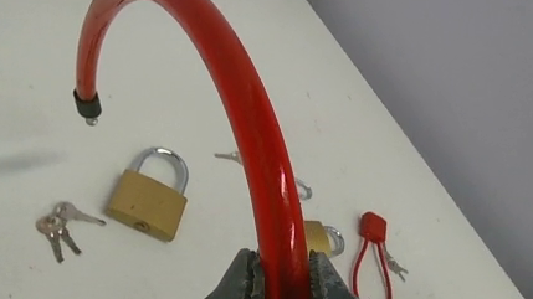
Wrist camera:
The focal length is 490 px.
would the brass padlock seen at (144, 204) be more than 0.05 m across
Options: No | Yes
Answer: Yes
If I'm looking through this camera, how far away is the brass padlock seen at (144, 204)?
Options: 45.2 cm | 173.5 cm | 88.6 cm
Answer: 45.2 cm
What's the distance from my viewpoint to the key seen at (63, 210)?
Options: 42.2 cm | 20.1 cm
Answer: 42.2 cm
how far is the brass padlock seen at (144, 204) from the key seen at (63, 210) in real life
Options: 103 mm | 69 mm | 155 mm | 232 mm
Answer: 69 mm
